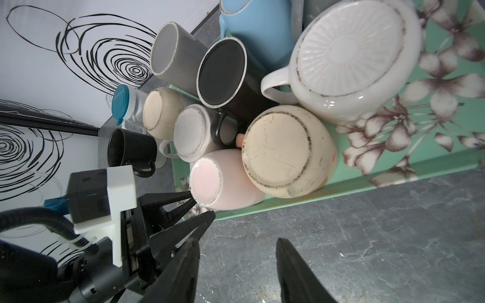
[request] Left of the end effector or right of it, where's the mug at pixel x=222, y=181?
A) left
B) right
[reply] A)
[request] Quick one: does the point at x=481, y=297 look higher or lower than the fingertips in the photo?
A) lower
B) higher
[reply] A)
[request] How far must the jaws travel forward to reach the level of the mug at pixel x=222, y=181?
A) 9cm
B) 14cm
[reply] A)
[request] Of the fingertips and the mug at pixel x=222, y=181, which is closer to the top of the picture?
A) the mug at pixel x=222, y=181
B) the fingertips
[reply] A)
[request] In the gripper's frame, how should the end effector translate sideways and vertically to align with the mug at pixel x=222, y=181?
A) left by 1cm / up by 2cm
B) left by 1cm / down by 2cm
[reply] B)
